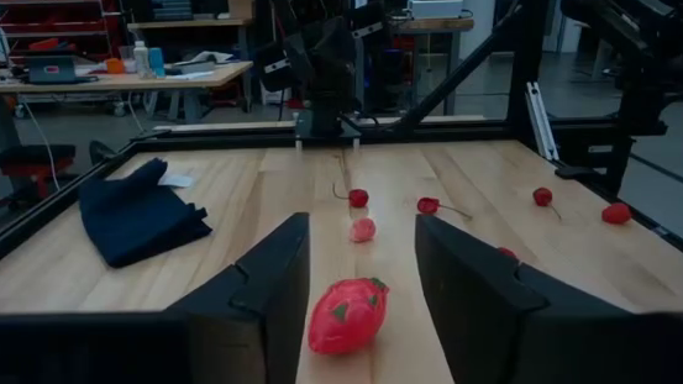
fingertips to the red fruit at pixel (347, 315), forward component along the tool axis only? Report lengths in centimetres. Round it.
Answer: about 13 centimetres
Which direction along the image's vertical axis must the gripper shift to point at the red fruit at pixel (347, 315)?
Answer: down
